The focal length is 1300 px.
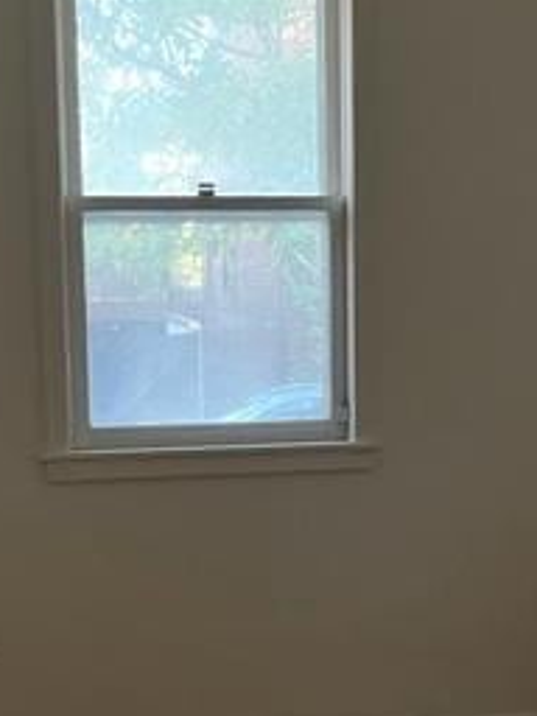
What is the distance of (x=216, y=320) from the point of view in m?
3.62

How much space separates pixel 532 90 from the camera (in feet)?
12.1

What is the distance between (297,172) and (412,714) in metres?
1.59

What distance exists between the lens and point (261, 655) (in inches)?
144

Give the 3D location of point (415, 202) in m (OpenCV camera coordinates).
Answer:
(0.41, -0.43, 3.64)

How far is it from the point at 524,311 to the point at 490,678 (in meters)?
1.08

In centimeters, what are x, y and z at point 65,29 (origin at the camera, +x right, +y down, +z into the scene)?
(-54, -87, 353)

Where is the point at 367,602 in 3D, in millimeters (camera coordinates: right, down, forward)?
(285, 703, 3691)

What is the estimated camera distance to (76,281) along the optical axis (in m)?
3.55

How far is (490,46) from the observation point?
364 cm

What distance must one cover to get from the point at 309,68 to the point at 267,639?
1600mm

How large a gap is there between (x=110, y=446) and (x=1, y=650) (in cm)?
63

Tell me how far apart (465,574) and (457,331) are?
0.71m

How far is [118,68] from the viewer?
356 cm

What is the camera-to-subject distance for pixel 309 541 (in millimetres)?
3657

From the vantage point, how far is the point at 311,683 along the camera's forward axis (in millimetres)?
3678

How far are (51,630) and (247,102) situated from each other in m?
1.55

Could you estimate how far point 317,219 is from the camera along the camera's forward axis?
12.0 ft
